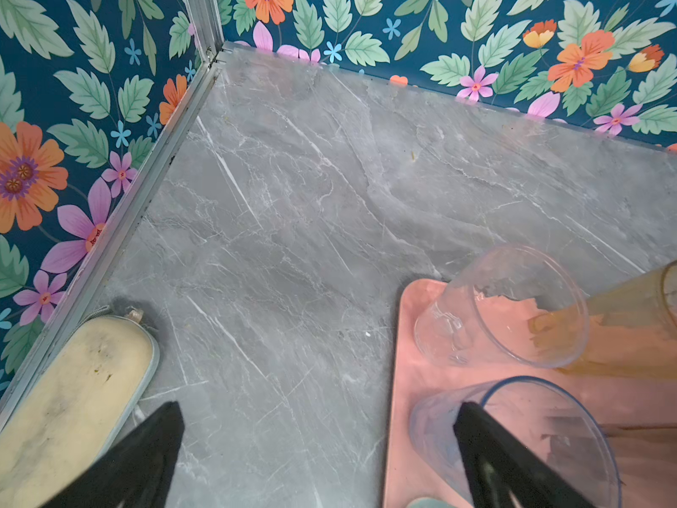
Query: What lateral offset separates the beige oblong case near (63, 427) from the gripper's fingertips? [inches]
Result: Left by 8.1 in.
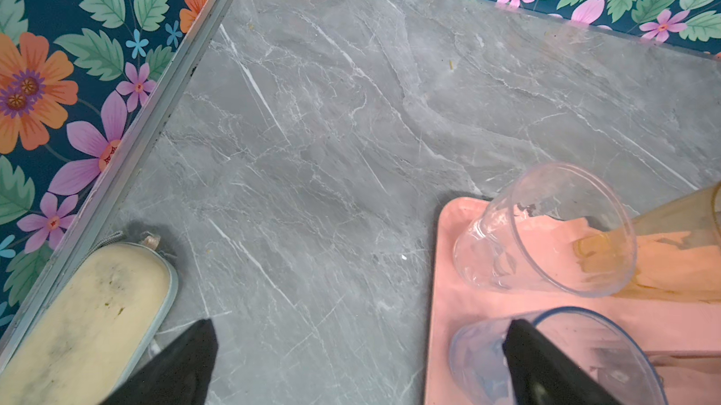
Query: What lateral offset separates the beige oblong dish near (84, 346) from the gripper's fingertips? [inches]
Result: Left by 8.2 in.
